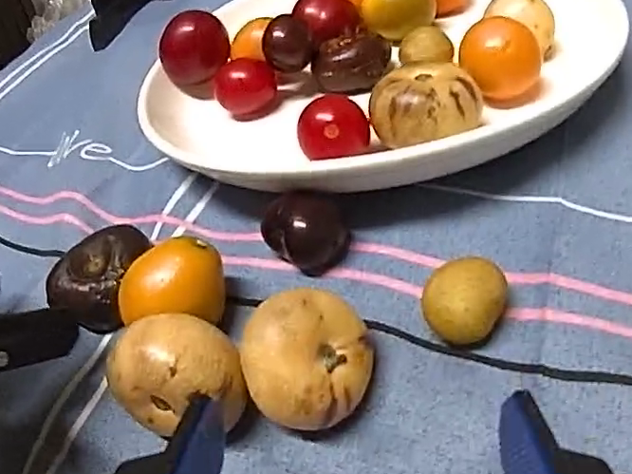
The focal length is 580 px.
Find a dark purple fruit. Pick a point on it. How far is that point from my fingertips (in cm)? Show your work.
Where the fingertips would meet: pixel (369, 418), depth: about 12.9 cm
Dark purple fruit: pixel (306, 231), depth: about 20.8 cm
Forward = object depth - fingertip depth = 20.8 - 12.9 = 7.9 cm
Right of the fingertips: about -2.2 cm
Down from the fingertips: about -4.6 cm
Distance = sqrt(forward^2 + right^2 + down^2) = sqrt(7.9^2 + (-2.2)^2 + (-4.6)^2) = 9.4 cm
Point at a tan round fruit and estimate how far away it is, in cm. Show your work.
Pixel: (306, 350)
Opposite edges: (306, 288), (306, 430)
Span in the image = 430 - 288 = 142 px
Physical span: about 4.1 cm
Distance from the camera = focal length * physical span / span in the image = 580 * 4.1 / 142 = 16.7 cm
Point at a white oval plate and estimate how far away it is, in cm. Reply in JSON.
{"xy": [269, 166], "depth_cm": 20.7}
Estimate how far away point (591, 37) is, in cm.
25.8
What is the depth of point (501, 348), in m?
0.177
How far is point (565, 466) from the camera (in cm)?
8.9
